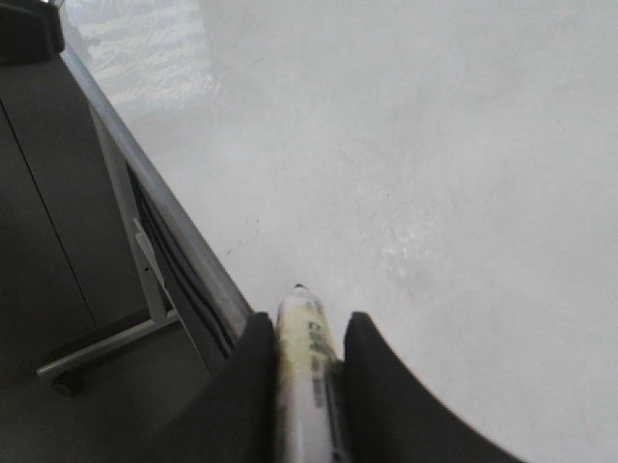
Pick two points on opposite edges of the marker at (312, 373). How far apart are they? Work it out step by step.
Physical size ≈ 1.2 cm
Opposite edges: (278, 373), (340, 373)
Size in pixels = 340 - 278 = 62 px
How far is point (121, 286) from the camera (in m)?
1.238
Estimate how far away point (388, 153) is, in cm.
28.2
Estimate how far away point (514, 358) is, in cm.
21.5
